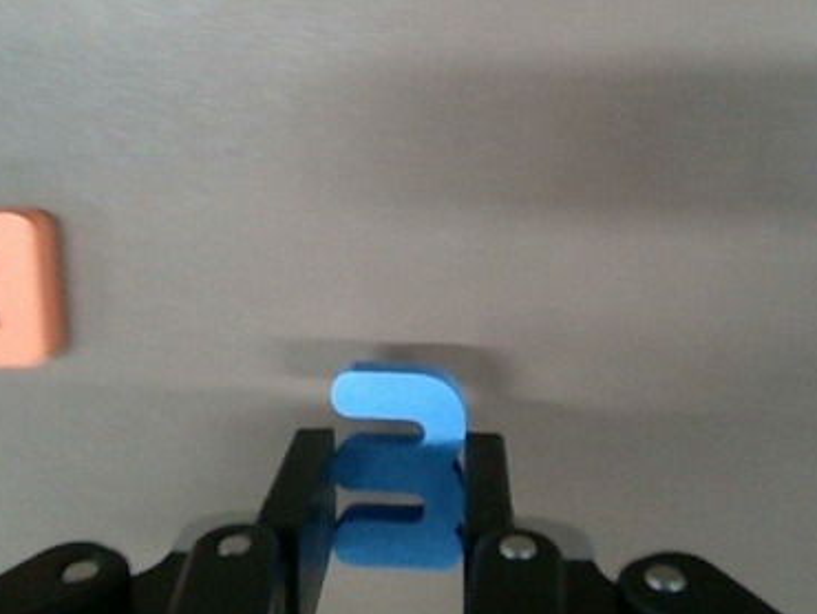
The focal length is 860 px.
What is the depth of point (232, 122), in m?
0.169
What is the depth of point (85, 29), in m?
0.168
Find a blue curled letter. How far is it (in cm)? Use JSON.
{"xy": [378, 537], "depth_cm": 15.3}
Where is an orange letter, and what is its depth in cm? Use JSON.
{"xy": [18, 283], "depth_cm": 16.9}
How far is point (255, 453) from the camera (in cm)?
17.8
